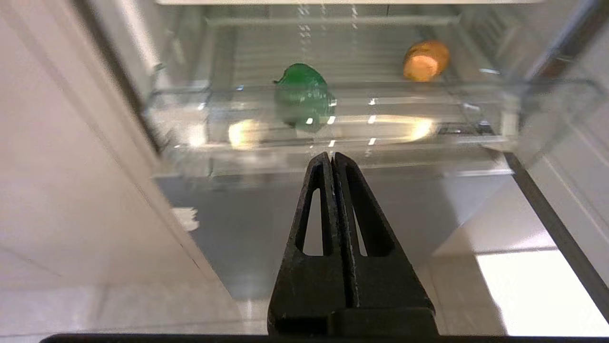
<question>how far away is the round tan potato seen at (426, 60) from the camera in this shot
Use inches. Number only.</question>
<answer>19.0</answer>
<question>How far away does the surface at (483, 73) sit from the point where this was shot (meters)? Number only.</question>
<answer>0.461</answer>
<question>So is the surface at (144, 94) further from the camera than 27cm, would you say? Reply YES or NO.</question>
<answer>YES.</answer>
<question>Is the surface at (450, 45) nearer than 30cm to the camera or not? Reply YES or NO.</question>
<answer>NO.</answer>
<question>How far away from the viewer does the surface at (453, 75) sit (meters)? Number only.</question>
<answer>0.495</answer>
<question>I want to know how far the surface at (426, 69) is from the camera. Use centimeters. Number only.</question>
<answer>49.0</answer>
